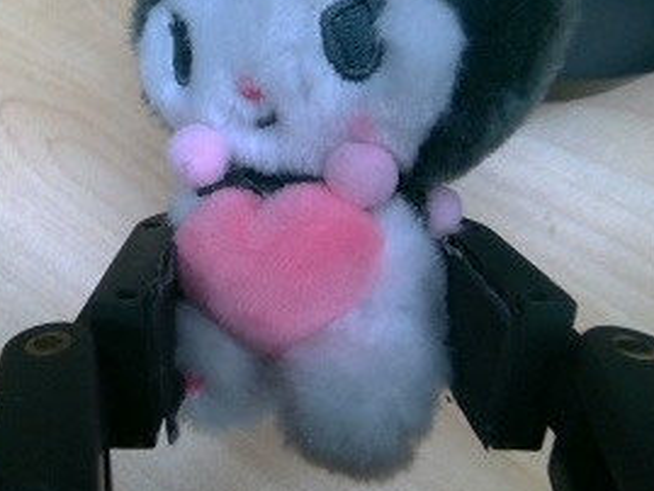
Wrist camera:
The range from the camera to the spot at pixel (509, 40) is 7.0 cm.
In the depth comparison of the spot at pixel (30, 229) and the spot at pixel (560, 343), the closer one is the spot at pixel (560, 343).
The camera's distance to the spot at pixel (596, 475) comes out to 6.7 cm.
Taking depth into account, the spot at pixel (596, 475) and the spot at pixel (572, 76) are 15.1 cm apart.
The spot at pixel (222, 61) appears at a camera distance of 7.5 cm.
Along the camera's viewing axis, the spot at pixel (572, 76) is 18.3 cm out.
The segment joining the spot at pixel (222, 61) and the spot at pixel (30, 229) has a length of 12.7 cm.
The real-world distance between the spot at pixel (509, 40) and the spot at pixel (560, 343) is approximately 4.1 cm.
